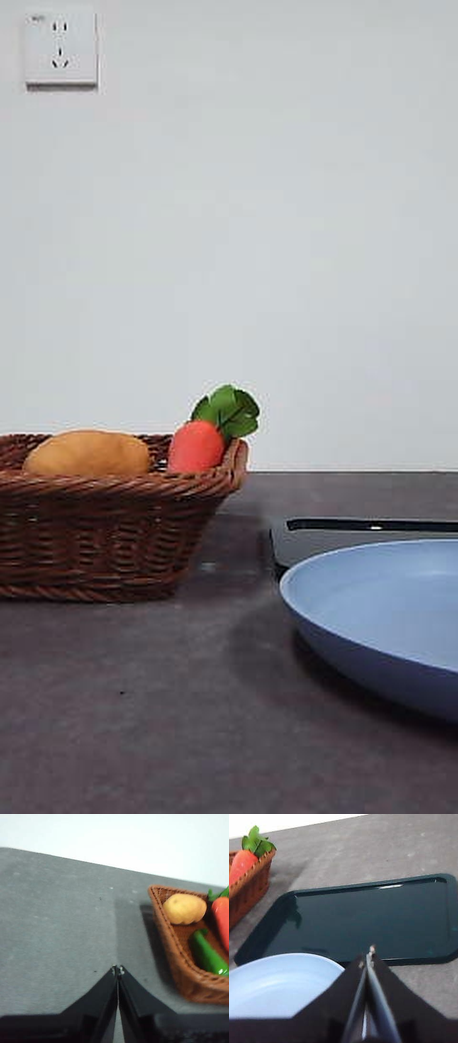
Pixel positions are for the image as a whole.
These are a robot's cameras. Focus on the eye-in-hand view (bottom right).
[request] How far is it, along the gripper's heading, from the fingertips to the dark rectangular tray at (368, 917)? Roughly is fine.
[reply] 23 centimetres
